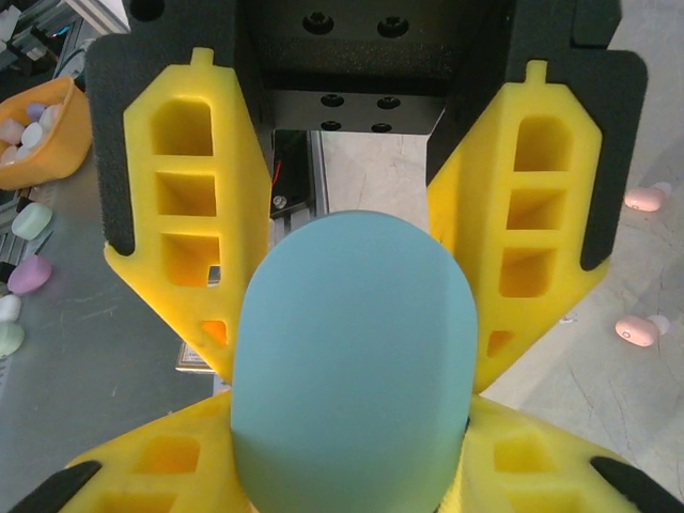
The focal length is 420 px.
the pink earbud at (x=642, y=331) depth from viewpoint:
0.25 metres
